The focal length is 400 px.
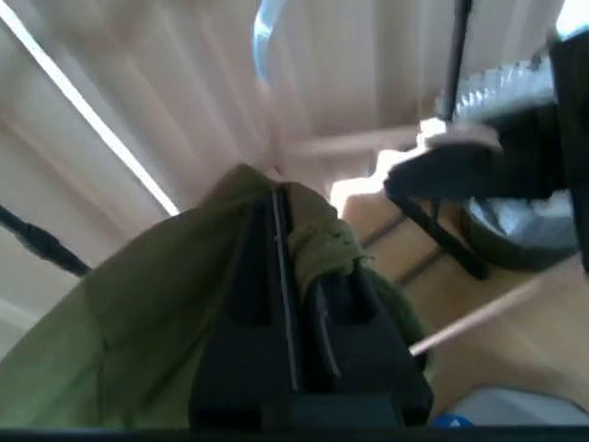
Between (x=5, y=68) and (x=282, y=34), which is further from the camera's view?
(x=282, y=34)

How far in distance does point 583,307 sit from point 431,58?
0.75m

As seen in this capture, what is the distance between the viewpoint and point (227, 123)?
86.0 centimetres

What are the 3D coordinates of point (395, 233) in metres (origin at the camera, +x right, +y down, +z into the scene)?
(0.309, 0.038, 1.305)

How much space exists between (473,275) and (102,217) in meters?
1.00

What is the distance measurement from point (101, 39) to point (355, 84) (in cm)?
60.8

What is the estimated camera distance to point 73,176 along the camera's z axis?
0.77 meters

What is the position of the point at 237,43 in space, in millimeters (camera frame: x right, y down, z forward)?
(-112, -343, 774)

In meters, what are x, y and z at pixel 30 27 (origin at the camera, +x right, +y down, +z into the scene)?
(-0.372, -0.273, 0.536)

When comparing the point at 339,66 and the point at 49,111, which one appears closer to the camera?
the point at 49,111

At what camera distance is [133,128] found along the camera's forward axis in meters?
0.75

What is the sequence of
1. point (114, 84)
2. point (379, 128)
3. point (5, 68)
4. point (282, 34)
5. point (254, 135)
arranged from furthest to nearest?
point (379, 128) → point (254, 135) → point (282, 34) → point (114, 84) → point (5, 68)

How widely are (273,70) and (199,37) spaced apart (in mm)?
185

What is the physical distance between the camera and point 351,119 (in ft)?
3.66

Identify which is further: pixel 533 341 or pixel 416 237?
pixel 416 237

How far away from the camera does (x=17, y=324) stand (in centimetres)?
92.7

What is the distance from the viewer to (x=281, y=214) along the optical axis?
0.10m

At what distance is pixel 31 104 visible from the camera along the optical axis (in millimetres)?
616

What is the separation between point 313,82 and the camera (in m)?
0.95

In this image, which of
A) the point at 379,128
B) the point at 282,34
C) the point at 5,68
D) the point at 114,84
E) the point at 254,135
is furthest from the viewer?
the point at 379,128

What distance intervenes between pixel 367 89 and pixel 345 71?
3.85 inches

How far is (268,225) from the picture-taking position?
0.10 metres

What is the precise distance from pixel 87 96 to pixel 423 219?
101.3 centimetres
